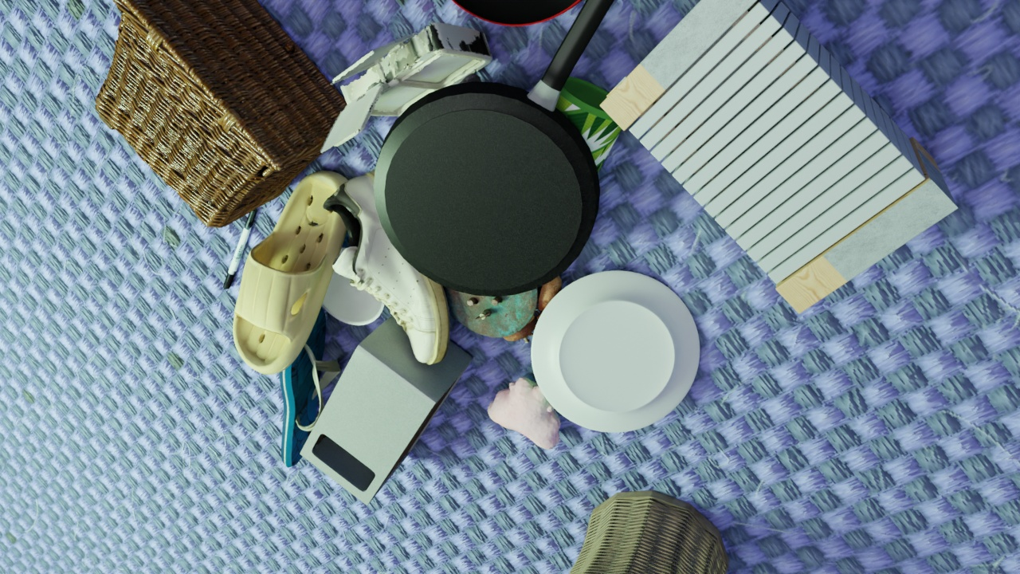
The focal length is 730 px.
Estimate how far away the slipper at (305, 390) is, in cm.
101.3
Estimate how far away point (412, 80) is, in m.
0.697
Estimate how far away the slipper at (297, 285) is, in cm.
87.8
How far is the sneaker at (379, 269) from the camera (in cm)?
85.6
